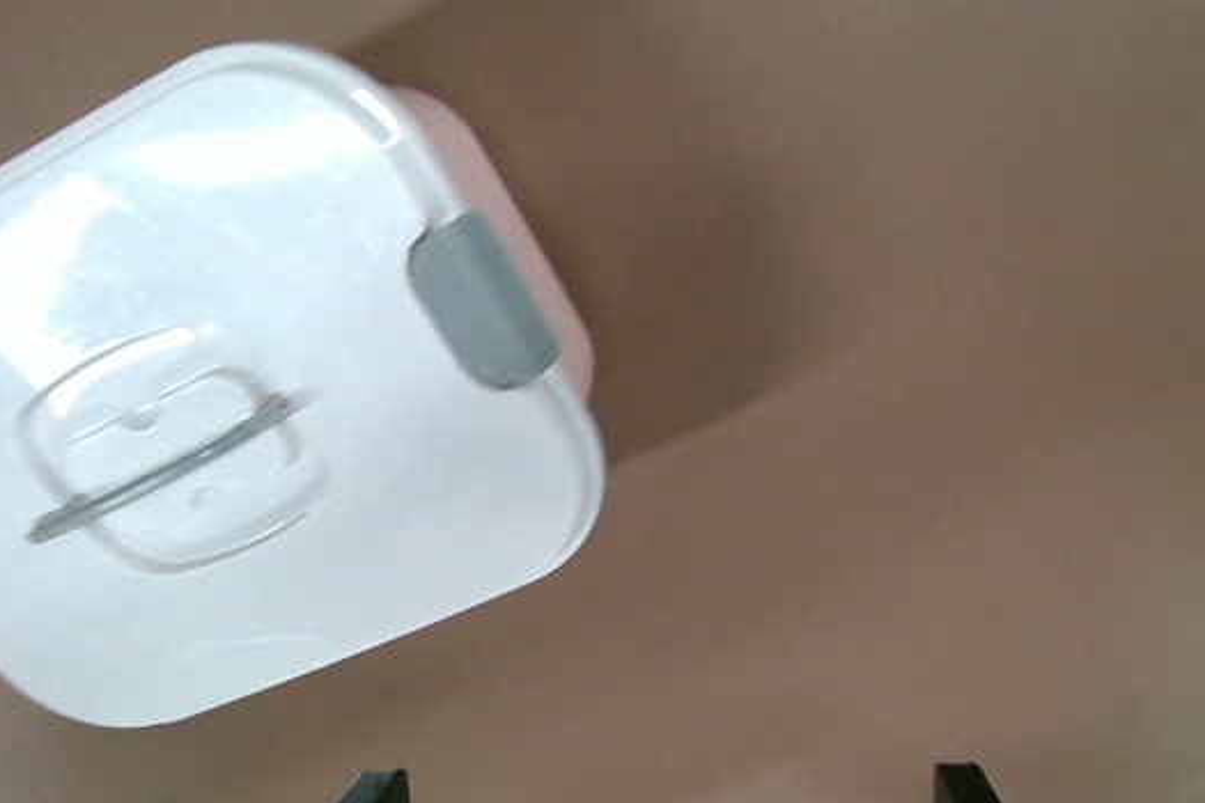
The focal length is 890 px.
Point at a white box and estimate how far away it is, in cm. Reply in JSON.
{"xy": [269, 480], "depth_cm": 38.1}
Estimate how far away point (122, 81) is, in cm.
44.5
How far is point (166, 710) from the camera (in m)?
0.45
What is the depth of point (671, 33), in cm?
43.0
